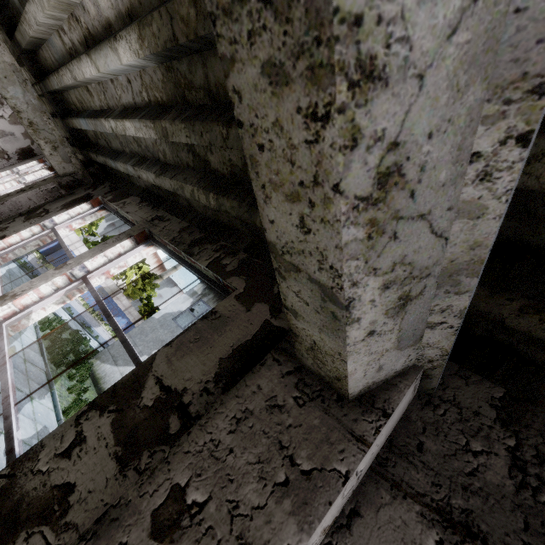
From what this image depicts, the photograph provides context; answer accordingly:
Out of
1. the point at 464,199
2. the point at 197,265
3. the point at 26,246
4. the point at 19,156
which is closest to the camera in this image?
the point at 464,199

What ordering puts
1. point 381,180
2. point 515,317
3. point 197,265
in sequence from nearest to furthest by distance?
point 381,180 → point 515,317 → point 197,265

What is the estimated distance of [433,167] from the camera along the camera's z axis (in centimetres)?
55

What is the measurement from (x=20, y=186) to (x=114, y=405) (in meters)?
8.12

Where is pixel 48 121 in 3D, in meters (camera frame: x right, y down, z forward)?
(-3.62, -2.44, 4.39)

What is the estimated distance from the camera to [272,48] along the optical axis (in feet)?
1.42

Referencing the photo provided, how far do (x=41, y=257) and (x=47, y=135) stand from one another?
26.7 meters

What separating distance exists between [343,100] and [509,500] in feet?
4.48

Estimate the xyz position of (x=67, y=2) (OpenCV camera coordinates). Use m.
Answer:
(-1.72, -2.28, 2.29)

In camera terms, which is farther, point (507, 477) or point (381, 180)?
point (507, 477)

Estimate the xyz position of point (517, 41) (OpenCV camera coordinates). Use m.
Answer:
(0.40, -0.38, 0.45)

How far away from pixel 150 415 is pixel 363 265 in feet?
4.56

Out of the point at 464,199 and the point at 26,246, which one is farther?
the point at 26,246

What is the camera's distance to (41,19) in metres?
2.71

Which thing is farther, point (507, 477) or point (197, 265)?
point (197, 265)

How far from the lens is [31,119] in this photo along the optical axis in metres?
4.32

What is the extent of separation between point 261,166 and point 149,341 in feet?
55.2

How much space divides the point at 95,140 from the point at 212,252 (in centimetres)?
378

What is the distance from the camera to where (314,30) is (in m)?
0.37

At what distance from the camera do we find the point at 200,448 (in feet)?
3.39

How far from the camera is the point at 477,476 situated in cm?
100

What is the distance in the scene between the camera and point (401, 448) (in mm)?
1106

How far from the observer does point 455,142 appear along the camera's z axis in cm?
54
